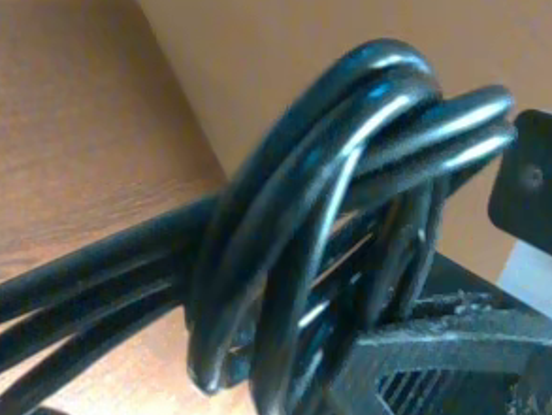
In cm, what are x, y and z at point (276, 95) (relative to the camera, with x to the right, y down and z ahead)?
(0.0, -15.4, 83.1)

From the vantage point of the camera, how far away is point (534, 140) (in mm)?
198

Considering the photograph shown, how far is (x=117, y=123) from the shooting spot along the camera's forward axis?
0.731 metres

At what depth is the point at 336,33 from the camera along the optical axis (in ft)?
2.555

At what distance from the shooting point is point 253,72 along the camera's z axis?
2.743ft

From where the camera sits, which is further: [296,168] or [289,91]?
[289,91]

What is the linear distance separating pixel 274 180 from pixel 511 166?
5.55 inches

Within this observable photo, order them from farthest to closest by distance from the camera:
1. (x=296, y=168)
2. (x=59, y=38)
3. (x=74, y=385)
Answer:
(x=59, y=38) > (x=74, y=385) > (x=296, y=168)

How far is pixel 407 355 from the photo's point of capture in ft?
0.493

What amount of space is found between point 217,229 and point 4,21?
2.125ft

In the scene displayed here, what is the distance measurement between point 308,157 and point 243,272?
2.0cm

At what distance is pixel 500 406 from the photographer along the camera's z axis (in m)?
0.174

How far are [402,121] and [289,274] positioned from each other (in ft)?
0.098

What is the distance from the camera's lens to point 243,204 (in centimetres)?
9.2

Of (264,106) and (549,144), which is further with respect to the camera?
(264,106)

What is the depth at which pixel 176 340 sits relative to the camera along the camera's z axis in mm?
680

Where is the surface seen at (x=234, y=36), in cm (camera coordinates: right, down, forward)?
(-5.8, -23.8, 83.5)

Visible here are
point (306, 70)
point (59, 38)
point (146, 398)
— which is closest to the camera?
point (146, 398)

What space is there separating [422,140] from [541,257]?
0.442 ft

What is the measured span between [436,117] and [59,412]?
20.28 inches

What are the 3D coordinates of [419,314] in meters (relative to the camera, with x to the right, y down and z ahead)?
(0.037, 0.027, 0.160)

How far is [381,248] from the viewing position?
13.2cm
